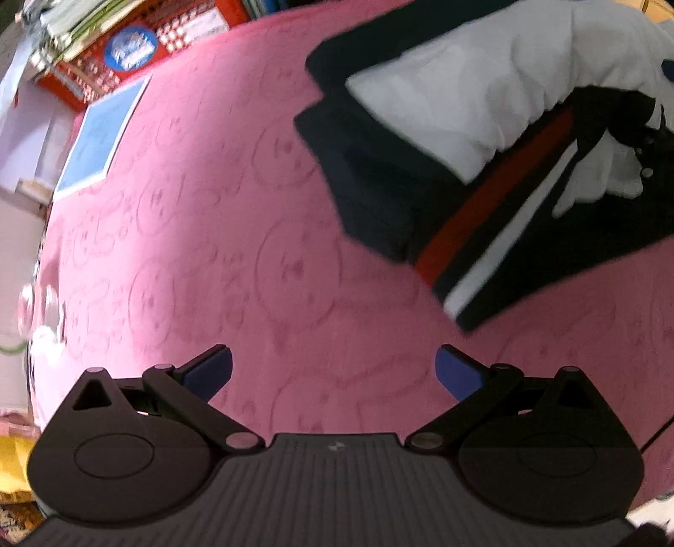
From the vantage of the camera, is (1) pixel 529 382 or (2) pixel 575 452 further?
(1) pixel 529 382

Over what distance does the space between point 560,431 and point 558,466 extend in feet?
0.04

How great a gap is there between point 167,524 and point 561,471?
0.07 meters

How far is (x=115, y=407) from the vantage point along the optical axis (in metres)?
0.06

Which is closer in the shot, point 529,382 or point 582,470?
point 582,470

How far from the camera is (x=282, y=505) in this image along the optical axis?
4.3cm

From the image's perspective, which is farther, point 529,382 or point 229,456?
point 529,382

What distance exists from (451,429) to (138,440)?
7.2 centimetres

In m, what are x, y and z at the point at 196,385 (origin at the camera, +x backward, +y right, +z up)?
(-0.103, -0.053, -0.039)

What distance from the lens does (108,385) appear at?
0.237 feet

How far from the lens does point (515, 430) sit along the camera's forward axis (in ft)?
0.19

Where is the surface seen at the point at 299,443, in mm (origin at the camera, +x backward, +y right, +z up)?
(-62, -9, -36)

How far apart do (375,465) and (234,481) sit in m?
0.03

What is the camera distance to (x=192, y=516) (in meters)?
0.04

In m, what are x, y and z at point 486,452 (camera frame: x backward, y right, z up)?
(-0.053, 0.030, -0.036)

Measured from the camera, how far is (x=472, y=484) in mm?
46

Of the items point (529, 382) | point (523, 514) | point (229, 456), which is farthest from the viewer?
point (529, 382)

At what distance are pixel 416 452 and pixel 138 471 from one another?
0.06 metres

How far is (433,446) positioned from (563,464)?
29 mm

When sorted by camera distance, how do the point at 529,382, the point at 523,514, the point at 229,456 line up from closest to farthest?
the point at 523,514 < the point at 229,456 < the point at 529,382

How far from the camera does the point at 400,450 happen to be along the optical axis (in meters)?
0.06

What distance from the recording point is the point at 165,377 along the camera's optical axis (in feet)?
0.29

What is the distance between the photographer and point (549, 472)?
0.04 meters
